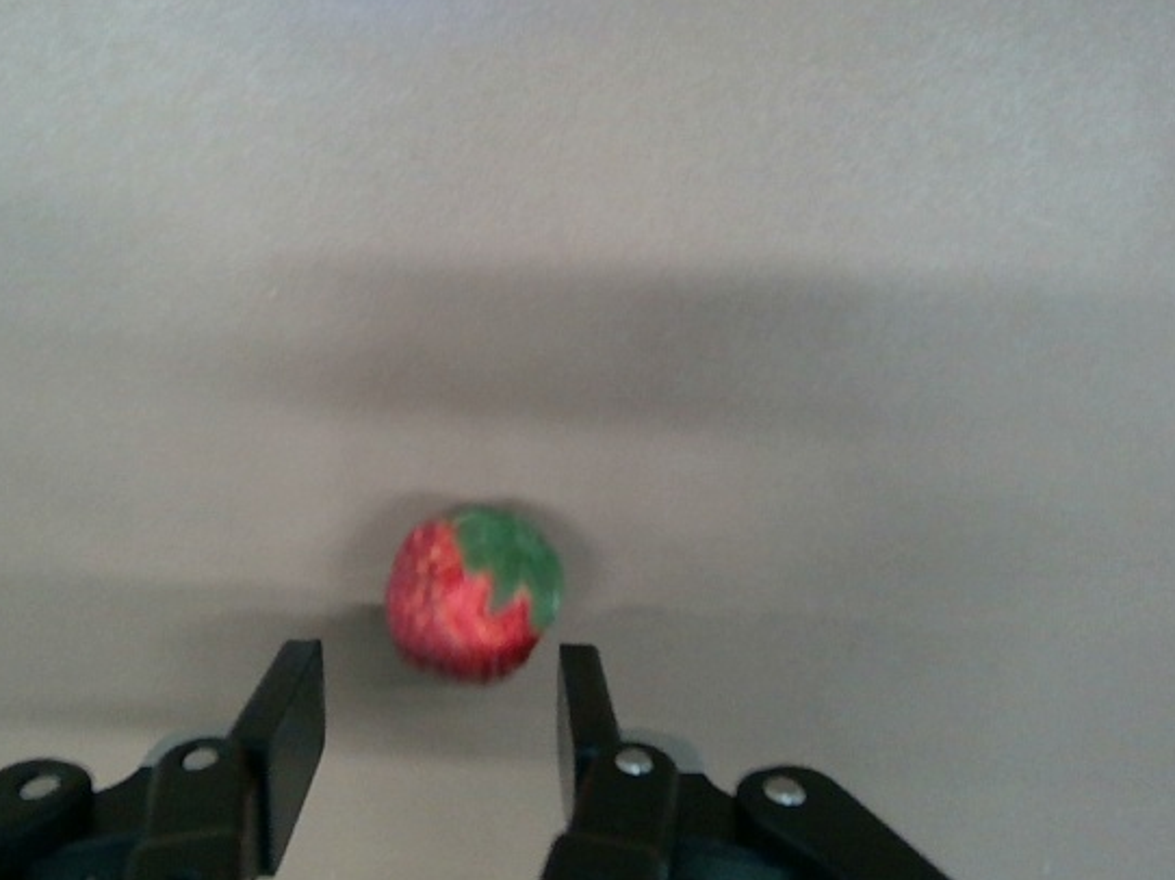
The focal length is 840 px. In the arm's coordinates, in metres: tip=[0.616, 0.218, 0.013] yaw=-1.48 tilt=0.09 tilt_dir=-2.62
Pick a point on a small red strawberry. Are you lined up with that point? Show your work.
Small red strawberry: pixel (478, 575)
Going straight down, the gripper lands at: (444, 690)
Error right in the picture ~ 0.007 m
Error up in the picture ~ 0.025 m
Picture right, in the arm's axes = (cos(yaw), sin(yaw)) = (cos(-1.48), sin(-1.48)) = (0.091, -0.996)
Picture up, in the arm's axes = (-sin(yaw), cos(yaw)) = (0.996, 0.091)
Move = error right * picture right + error up * picture up = 0.007 * (0.091, -0.996) + 0.025 * (0.996, 0.091) = (0.026, -0.005) m
New position = tip + move = (0.616, 0.218) + (0.026, -0.005) = (0.642, 0.213) m
Distance to move = sqrt(0.026**2 + (-0.005)**2) = 0.026 m
Lined up (within 0.02 m)? 0.026 >= 0.02, so no
